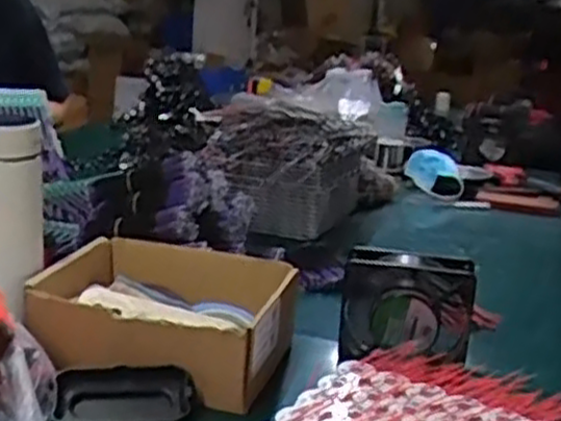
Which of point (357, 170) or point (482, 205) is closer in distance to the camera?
point (357, 170)

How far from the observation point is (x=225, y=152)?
1204 mm

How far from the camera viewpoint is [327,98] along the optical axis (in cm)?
213.9

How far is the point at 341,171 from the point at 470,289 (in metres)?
0.57

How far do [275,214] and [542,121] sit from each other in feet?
3.74

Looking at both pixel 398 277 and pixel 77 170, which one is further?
pixel 77 170

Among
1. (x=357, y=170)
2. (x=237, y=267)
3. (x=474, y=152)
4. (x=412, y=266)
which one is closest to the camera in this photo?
(x=412, y=266)

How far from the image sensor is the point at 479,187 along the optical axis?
158.6cm

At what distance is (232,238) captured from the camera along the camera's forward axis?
0.98 m

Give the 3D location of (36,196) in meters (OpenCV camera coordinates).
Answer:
(-0.220, -0.013, 0.718)

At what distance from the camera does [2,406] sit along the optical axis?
25.07 inches

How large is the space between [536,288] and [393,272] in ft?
2.17

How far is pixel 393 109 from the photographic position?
185.3cm

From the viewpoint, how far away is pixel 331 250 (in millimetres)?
1103

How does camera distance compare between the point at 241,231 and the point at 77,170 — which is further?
the point at 77,170

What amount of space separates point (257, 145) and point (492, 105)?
102.1 cm

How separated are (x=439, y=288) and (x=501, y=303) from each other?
0.62 m

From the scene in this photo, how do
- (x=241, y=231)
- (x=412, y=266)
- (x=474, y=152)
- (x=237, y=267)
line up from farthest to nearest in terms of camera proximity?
(x=474, y=152) > (x=241, y=231) > (x=237, y=267) > (x=412, y=266)

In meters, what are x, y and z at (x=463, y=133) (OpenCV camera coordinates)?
(0.463, -0.194, 2.037)

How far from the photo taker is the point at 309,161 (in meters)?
1.18

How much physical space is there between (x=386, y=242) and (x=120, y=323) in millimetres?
725

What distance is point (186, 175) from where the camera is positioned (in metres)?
1.00

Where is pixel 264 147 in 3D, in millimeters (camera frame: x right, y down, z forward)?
(-23, -92, 1175)
